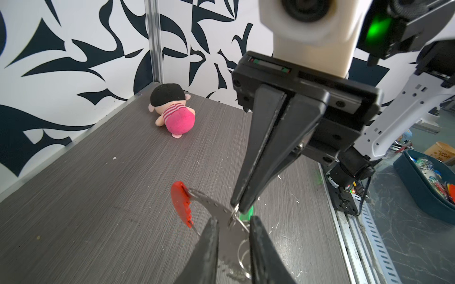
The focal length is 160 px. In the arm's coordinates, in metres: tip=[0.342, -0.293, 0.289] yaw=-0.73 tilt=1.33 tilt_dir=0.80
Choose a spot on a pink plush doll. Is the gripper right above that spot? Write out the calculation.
Pink plush doll: pixel (177, 115)
Spot straight below the gripper: below the image
Gap right in the image ≈ -0.132 m
Gap up in the image ≈ 0.372 m
Image right, in the arm's axes = (cos(yaw), sin(yaw)) = (cos(-0.73), sin(-0.73)) = (0.745, -0.667)
Image up, in the arm's axes = (-sin(yaw), cos(yaw)) = (0.667, 0.745)
Move = gap right × image right + gap up × image up = -0.132 × (0.745, -0.667) + 0.372 × (0.667, 0.745) = (0.150, 0.365) m
Goal = tip + move = (0.342, -0.293) + (0.150, 0.365) = (0.492, 0.072) m
Distance to move = √(0.150² + 0.365²) = 0.395 m
Lined up (within 0.02 m)? 0.395 ≥ 0.02, so no
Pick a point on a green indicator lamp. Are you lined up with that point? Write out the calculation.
Green indicator lamp: pixel (379, 26)
Spot straight below the gripper: below the image
Gap right in the image ≈ 0.121 m
Gap up in the image ≈ 0.134 m
Image right, in the arm's axes = (cos(yaw), sin(yaw)) = (cos(-0.73), sin(-0.73)) = (0.745, -0.667)
Image up, in the arm's axes = (-sin(yaw), cos(yaw)) = (0.667, 0.745)
Move = gap right × image right + gap up × image up = 0.121 × (0.745, -0.667) + 0.134 × (0.667, 0.745) = (0.180, 0.019) m
Goal = tip + move = (0.342, -0.293) + (0.180, 0.019) = (0.522, -0.274) m
Distance to move = √(0.180² + 0.019²) = 0.181 m
Lined up (within 0.02 m)? 0.181 ≥ 0.02, so no
